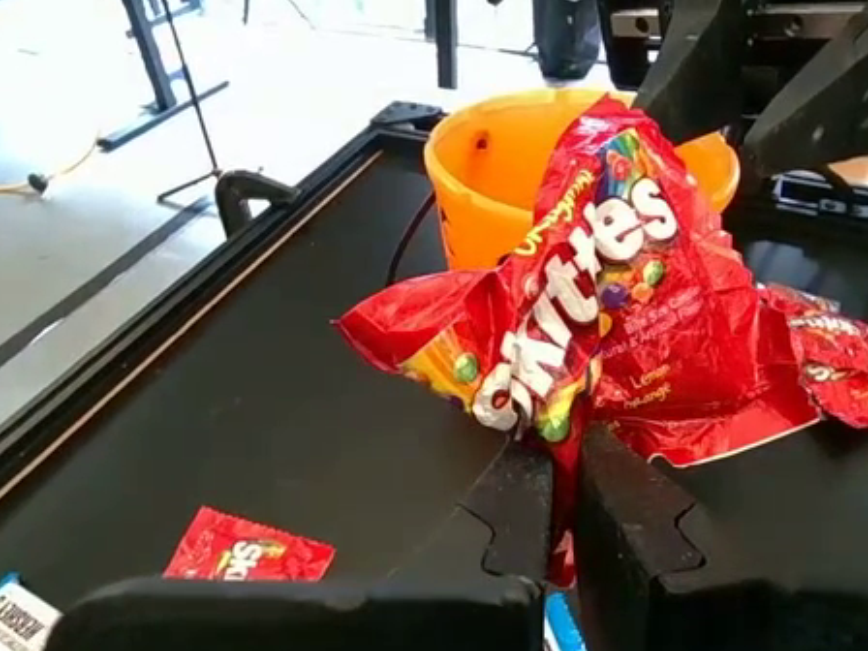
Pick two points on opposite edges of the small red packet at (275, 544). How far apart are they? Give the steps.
Actual size ≈ 7.5 cm
Endpoints: (179, 543), (330, 545)
Size in the image = √((330 - 179)² + (545 - 543)²) = 151 px
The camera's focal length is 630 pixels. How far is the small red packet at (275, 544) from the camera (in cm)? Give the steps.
Distance = focal length · actual size / size in the image = 630 · 7.5 / 151 = 31.3 cm
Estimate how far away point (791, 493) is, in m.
0.350
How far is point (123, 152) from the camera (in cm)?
251.0
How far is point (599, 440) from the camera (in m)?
0.095
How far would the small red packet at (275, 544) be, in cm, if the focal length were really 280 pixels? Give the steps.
Distance = focal length · actual size / size in the image = 280 · 7.5 / 151 = 13.9 cm
